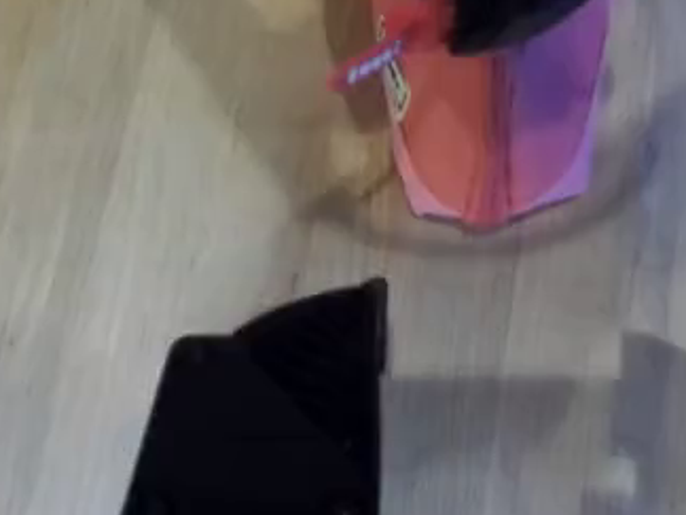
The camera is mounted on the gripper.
nearest pick (pixel (570, 43), pixel (24, 60)) ... Pixel (570, 43)
camera range to pixel (458, 486) ... 30.6 cm
viewer distance to pixel (149, 302) ... 33.7 cm
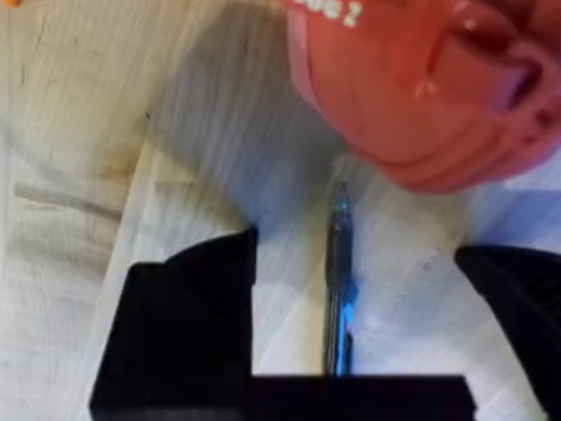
nearest pick (pixel (88, 224), pixel (465, 371)) ... Pixel (88, 224)
camera range to pixel (243, 155) ... 18.3 cm
viewer distance to pixel (374, 230) ... 20.4 cm
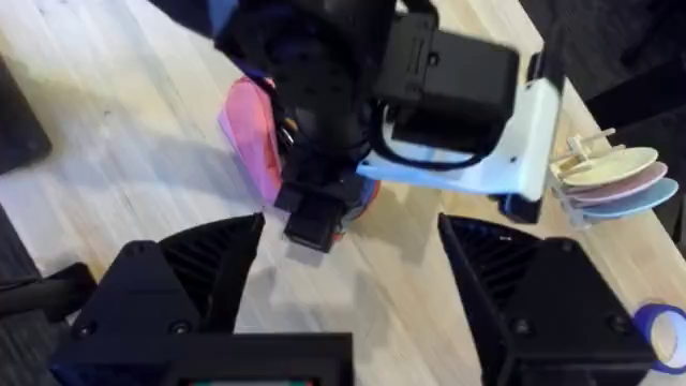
nearest pick (pixel (590, 166), pixel (165, 232)) ... Pixel (165, 232)
camera range to pixel (363, 87) ... 19.2 cm
viewer distance to pixel (197, 57) ... 50.5 cm
